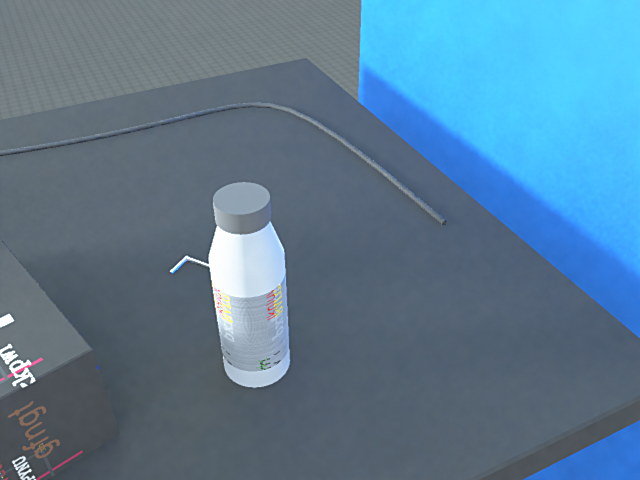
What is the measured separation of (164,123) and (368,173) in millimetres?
223

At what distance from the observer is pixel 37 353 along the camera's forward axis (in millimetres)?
337

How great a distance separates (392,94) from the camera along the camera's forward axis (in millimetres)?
810

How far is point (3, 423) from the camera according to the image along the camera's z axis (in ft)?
1.060

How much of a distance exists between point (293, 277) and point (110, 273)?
0.138m

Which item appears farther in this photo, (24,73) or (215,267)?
(24,73)

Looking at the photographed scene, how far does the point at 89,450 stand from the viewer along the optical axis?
0.374m

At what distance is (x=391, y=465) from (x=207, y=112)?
1.457 ft

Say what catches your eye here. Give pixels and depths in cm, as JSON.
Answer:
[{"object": "bottle", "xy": [249, 286], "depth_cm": 36.0}]

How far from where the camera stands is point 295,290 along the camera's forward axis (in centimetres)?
48.1

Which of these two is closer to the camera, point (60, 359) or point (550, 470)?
point (60, 359)

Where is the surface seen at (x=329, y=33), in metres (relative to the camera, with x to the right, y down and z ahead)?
(0.042, -0.923, 2.958)

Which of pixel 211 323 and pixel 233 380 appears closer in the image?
pixel 233 380

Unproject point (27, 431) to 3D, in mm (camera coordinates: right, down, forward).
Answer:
(-148, 97, 336)

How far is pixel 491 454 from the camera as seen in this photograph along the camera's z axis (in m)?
0.373

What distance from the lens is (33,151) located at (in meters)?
0.638

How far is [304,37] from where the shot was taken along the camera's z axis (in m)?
2.923

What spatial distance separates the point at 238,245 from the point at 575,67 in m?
0.342
